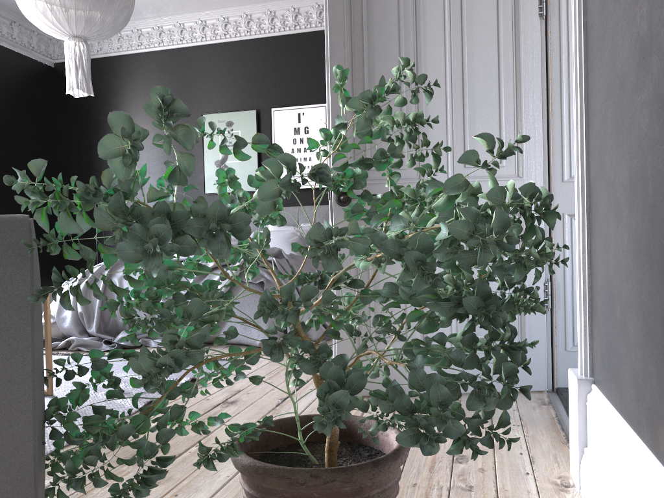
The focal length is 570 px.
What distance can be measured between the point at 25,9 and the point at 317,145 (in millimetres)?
3590

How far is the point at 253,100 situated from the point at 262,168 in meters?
6.64

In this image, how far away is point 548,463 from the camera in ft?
6.34

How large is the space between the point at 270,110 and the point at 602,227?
6.36 m

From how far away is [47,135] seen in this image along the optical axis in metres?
8.13

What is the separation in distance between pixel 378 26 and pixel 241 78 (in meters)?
5.08

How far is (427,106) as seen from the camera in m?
2.84

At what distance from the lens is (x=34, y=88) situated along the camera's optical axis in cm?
789

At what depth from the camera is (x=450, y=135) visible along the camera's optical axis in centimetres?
285

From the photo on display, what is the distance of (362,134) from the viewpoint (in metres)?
1.12

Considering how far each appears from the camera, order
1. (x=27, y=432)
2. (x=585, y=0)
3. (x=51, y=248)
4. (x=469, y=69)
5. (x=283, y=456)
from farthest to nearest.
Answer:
(x=469, y=69)
(x=585, y=0)
(x=283, y=456)
(x=27, y=432)
(x=51, y=248)

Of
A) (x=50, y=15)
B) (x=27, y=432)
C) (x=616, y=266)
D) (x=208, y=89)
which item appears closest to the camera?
(x=27, y=432)

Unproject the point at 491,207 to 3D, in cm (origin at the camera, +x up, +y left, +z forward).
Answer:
(7, -20, 71)

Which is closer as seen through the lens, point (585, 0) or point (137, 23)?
point (585, 0)

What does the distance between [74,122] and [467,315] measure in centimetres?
862

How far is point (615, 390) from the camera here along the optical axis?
143 centimetres

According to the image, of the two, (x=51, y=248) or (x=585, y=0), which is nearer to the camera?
(x=51, y=248)

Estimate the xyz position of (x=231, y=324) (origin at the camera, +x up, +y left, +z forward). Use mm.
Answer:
(-503, 791, 4513)

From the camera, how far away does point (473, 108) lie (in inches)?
113

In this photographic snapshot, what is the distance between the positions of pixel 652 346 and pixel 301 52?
6.94 metres

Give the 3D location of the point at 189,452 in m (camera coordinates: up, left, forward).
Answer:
(-0.72, 0.53, 2.14)

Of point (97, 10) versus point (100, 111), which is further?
point (100, 111)

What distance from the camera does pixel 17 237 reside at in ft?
2.69
